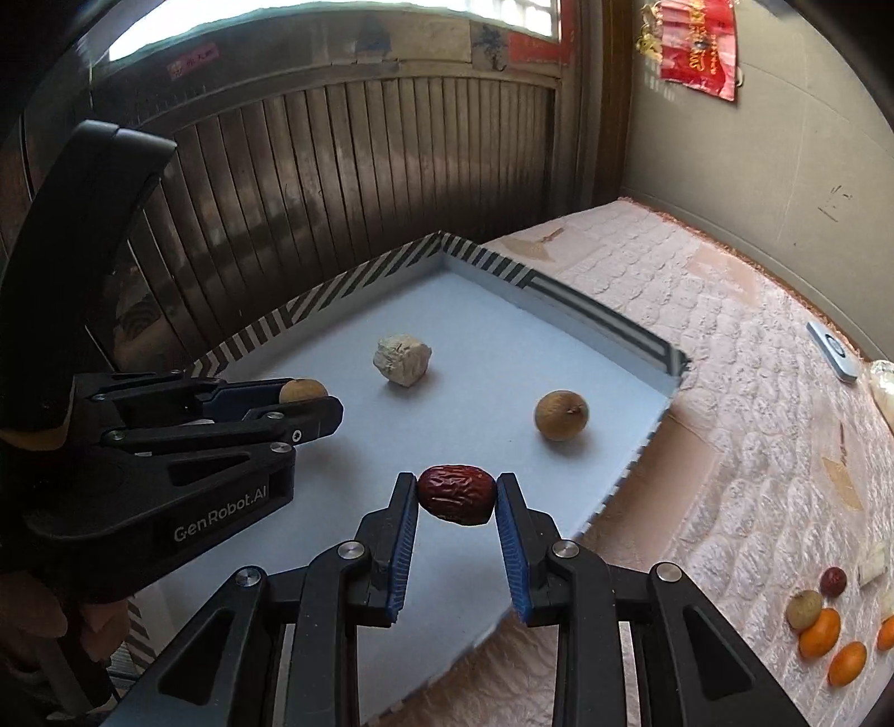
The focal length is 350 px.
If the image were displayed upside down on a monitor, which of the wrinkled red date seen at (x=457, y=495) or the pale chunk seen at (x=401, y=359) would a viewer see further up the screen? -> the wrinkled red date
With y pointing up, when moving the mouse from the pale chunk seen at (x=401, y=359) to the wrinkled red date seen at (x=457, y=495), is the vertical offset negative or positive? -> negative
